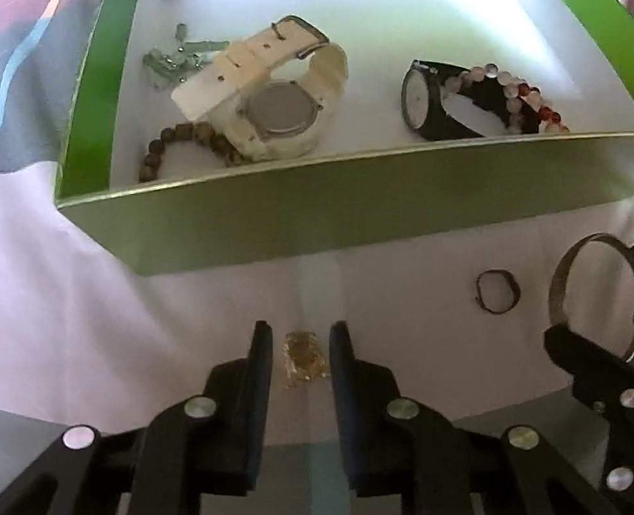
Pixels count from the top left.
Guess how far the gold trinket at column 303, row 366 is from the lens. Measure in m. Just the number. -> 0.145
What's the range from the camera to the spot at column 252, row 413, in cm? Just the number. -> 8.3
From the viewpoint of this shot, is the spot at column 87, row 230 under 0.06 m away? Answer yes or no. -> No.
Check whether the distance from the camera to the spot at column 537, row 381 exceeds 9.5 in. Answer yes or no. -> No.
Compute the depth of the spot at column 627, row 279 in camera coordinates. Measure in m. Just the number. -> 0.166
